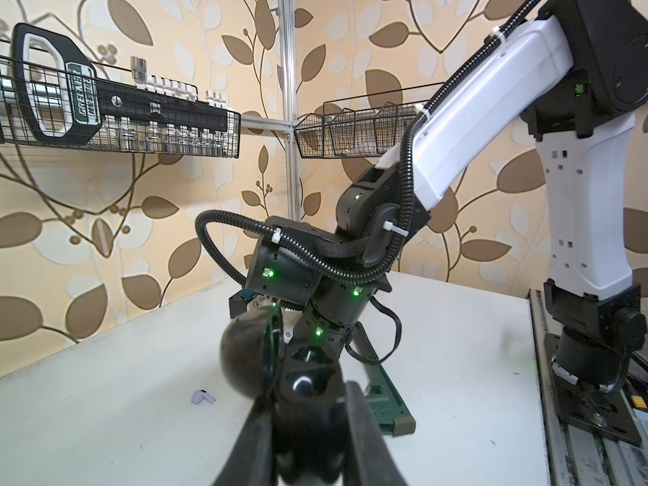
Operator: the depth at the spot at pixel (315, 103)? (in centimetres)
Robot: 89.5 centimetres
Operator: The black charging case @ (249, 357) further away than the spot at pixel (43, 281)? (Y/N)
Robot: N
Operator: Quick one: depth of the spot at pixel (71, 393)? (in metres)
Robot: 0.384 metres
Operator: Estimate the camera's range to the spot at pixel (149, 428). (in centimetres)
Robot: 33.2 centimetres
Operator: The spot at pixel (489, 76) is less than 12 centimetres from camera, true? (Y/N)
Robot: N
